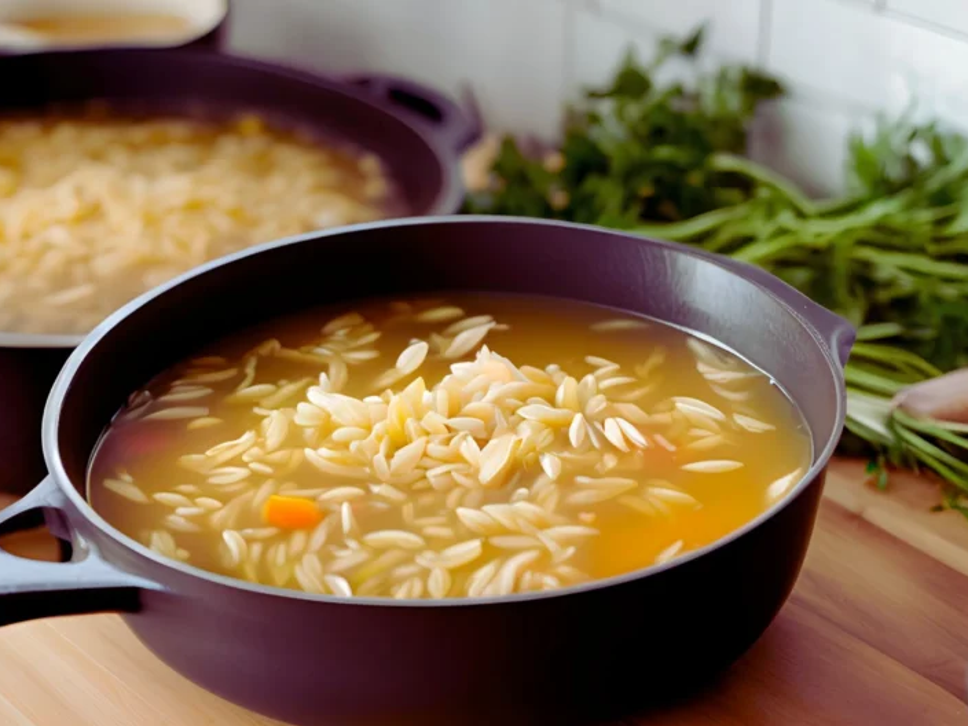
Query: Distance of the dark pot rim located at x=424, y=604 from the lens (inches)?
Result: about 28 inches
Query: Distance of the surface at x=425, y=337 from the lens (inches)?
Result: about 35 inches
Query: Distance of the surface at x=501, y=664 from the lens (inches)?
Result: about 28 inches
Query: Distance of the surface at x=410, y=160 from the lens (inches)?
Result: about 40 inches
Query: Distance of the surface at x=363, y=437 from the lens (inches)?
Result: about 32 inches
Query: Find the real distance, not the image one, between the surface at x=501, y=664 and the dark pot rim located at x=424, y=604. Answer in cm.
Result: about 3 centimeters
